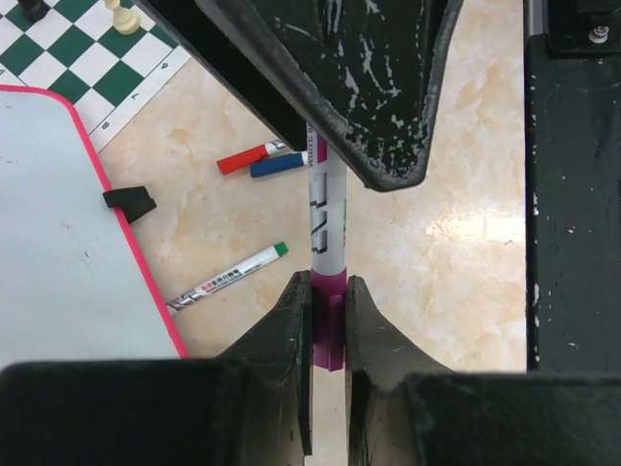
1. The green-and-white chequered chess mat @ (76,49) is how far from the camera in centimetres?
40.6 cm
2. Does the white green-tipped marker @ (226,280) fall at a range of less than 64 cm from the camera? Return a boolean.
true
3. I'm wondering how far the green-and-white chequered chess mat @ (76,49) is from the white green-tipped marker @ (226,280). In centimetres, please.
28.4 cm
4. Please compute the straight-line distance between the spot at pixel (40,255) and the spot at pixel (544,78). In centimetres, please.
38.1 cm
